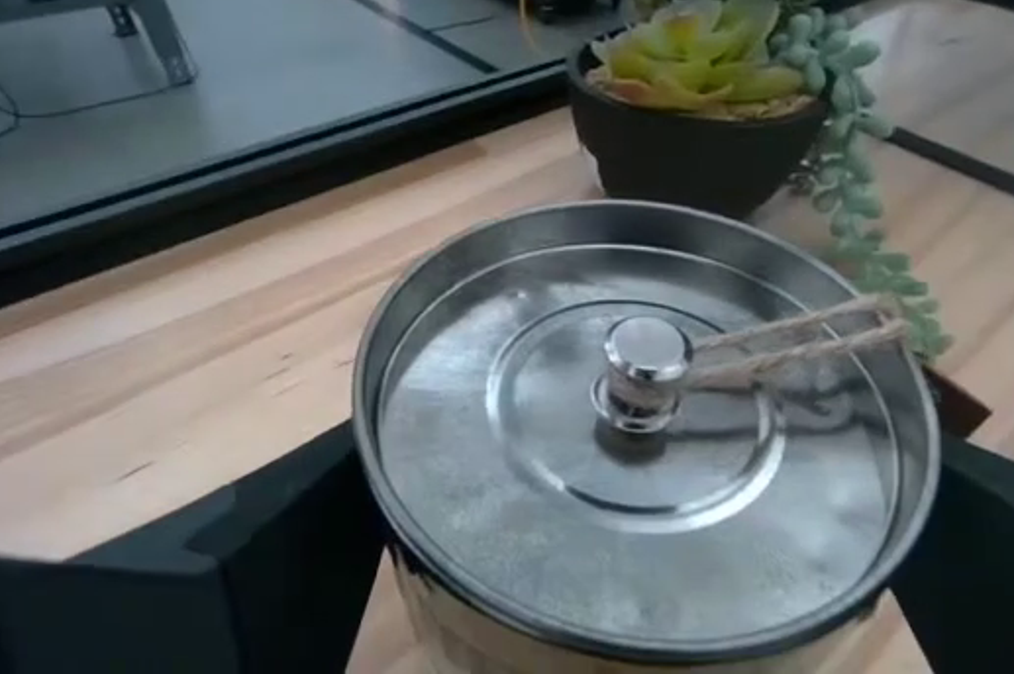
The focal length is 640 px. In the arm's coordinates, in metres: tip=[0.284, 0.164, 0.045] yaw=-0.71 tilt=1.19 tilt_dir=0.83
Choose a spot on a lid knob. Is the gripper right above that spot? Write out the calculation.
Lid knob: at (646, 343)
Where the gripper would land: (628, 438)
Error right in the picture ~ -0.002 m
Error up in the picture ~ -0.006 m, ignoring height (the point only appears above the landing spot because of the viewpoint)
Picture right, in the arm's axes = (cos(yaw), sin(yaw)) = (cos(-0.71), sin(-0.71)) = (0.758, -0.652)
Picture up, in the arm's axes = (-sin(yaw), cos(yaw)) = (0.652, 0.758)
Move = error right * picture right + error up * picture up = -0.002 * (0.758, -0.652) + (-0.006) * (0.652, 0.758) = (-0.005, -0.003) m
Target = tip + move = (0.284, 0.164) + (-0.005, -0.003) = (0.279, 0.161) m
Length of the move = sqrt((-0.005)**2 + (-0.003)**2) = 0.006 m
Lined up (within 0.02 m)? 0.006 < 0.02, so yes
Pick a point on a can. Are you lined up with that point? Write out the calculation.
Can: at (679, 535)
Where the gripper would land: (628, 438)
Error right in the picture ~ 0.003 m
Error up in the picture ~ -0.028 m
Picture right, in the arm's axes = (cos(yaw), sin(yaw)) = (cos(-0.71), sin(-0.71)) = (0.758, -0.652)
Picture up, in the arm's axes = (-sin(yaw), cos(yaw)) = (0.652, 0.758)
Move = error right * picture right + error up * picture up = 0.003 * (0.758, -0.652) + (-0.028) * (0.652, 0.758) = (-0.016, -0.023) m
Target = tip + move = (0.284, 0.164) + (-0.016, -0.023) = (0.268, 0.141) m
Length of the move = sqrt((-0.016)**2 + (-0.023)**2) = 0.028 m
Lined up (within 0.02 m)? 0.028 >= 0.02, so no
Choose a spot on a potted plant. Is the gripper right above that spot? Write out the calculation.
Potted plant: at (718, 95)
Where the gripper would land: (628, 438)
Error right in the picture ~ 0.038 m
Error up in the picture ~ 0.135 m
Picture right, in the arm's axes = (cos(yaw), sin(yaw)) = (cos(-0.71), sin(-0.71)) = (0.758, -0.652)
Picture up, in the arm's axes = (-sin(yaw), cos(yaw)) = (0.652, 0.758)
Move = error right * picture right + error up * picture up = 0.038 * (0.758, -0.652) + 0.135 * (0.652, 0.758) = (0.117, 0.078) m
Target = tip + move = (0.284, 0.164) + (0.117, 0.078) = (0.401, 0.242) m
Length of the move = sqrt(0.117**2 + 0.078**2) = 0.141 m
Lined up (within 0.02 m)? 0.141 >= 0.02, so no
